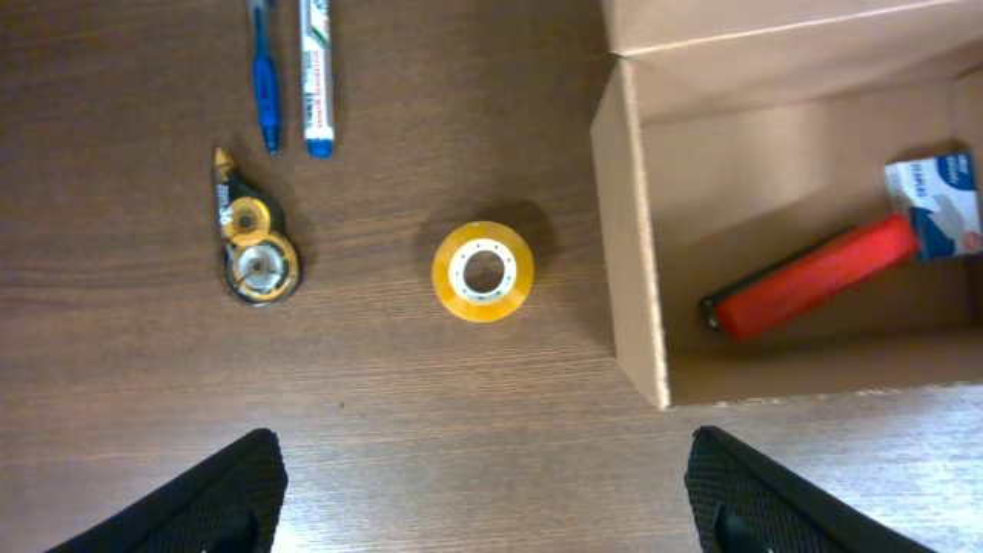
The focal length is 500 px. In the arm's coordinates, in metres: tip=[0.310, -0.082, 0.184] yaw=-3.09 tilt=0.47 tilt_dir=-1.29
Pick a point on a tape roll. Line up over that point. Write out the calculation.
Tape roll: at (483, 237)
Where the gripper would land: (528, 335)
Error right in the image ≈ -0.024 m
Error up in the image ≈ 0.055 m
Image right, in the arm's axes = (cos(yaw), sin(yaw)) = (cos(-3.09), sin(-3.09)) = (-0.999, -0.052)
Image up, in the arm's axes = (-sin(yaw), cos(yaw)) = (0.052, -0.999)
Move = error right · image right + error up · image up = -0.024 · (-0.999, -0.052) + 0.055 · (0.052, -0.999) = (0.027, -0.054) m
New position = tip + move = (0.310, -0.082) + (0.027, -0.054) = (0.337, -0.136) m
Distance to move = √(0.027² + (-0.054)²) = 0.060 m
Lined up before the move (within 0.02 m)? 0.060 ≥ 0.02, so no
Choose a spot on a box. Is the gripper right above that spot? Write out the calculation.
Box: at (773, 94)
Where the gripper would land: (528, 335)
Error right in the image ≈ 0.124 m
Error up in the image ≈ 0.129 m
Image right, in the arm's axes = (cos(yaw), sin(yaw)) = (cos(-3.09), sin(-3.09)) = (-0.999, -0.052)
Image up, in the arm's axes = (-sin(yaw), cos(yaw)) = (0.052, -0.999)
Move = error right · image right + error up · image up = 0.124 · (-0.999, -0.052) + 0.129 · (0.052, -0.999) = (-0.117, -0.135) m
New position = tip + move = (0.310, -0.082) + (-0.117, -0.135) = (0.193, -0.217) m
Distance to move = √((-0.117)² + (-0.135)²) = 0.179 m
Lined up (within 0.02 m)? 0.179 ≥ 0.02, so no
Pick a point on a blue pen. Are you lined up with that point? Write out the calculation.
Blue pen: at (264, 69)
Where the gripper would land: (528, 335)
Error right in the image ≈ -0.156 m
Error up in the image ≈ 0.153 m
Image right, in the arm's axes = (cos(yaw), sin(yaw)) = (cos(-3.09), sin(-3.09)) = (-0.999, -0.052)
Image up, in the arm's axes = (-sin(yaw), cos(yaw)) = (0.052, -0.999)
Move = error right · image right + error up · image up = -0.156 · (-0.999, -0.052) + 0.153 · (0.052, -0.999) = (0.164, -0.145) m
New position = tip + move = (0.310, -0.082) + (0.164, -0.145) = (0.474, -0.227) m
Distance to move = √(0.164² + (-0.145)²) = 0.219 m
Lined up (within 0.02 m)? 0.219 ≥ 0.02, so no
